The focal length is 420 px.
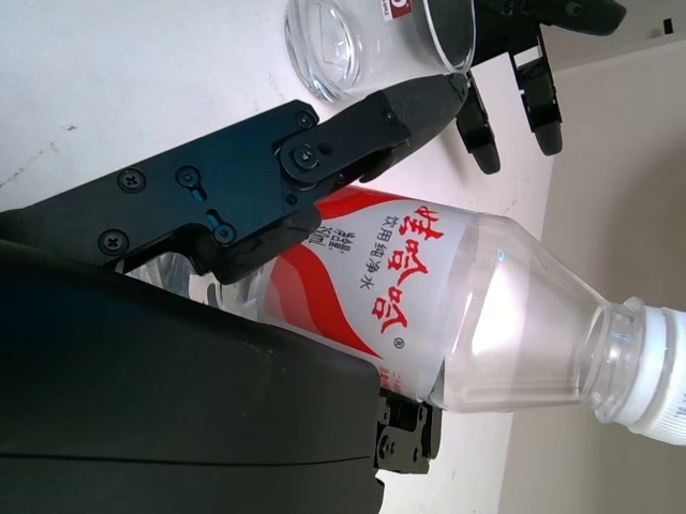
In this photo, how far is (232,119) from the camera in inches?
7.65

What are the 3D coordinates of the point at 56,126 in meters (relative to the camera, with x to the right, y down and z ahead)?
(-0.093, -0.041, 0.131)

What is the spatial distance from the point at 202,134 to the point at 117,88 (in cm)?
3.8

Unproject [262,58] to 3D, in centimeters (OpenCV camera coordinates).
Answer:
(-4.5, -9.9, 20.8)

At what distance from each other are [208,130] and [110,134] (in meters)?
0.045

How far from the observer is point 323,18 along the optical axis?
22.4 cm

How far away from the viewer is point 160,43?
0.526 ft

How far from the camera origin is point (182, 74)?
169 mm

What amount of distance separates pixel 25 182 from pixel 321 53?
0.164 metres

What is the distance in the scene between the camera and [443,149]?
0.421m

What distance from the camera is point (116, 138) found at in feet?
0.483

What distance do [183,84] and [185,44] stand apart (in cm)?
1.6

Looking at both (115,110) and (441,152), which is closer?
(115,110)

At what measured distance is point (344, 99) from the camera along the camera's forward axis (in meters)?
0.257

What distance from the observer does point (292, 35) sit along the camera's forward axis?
222 millimetres

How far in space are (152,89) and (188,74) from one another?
1.9 centimetres

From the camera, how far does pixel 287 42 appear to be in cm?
22.2

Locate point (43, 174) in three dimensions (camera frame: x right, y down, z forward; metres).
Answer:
(-0.095, -0.026, 0.129)

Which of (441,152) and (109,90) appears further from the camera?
(441,152)
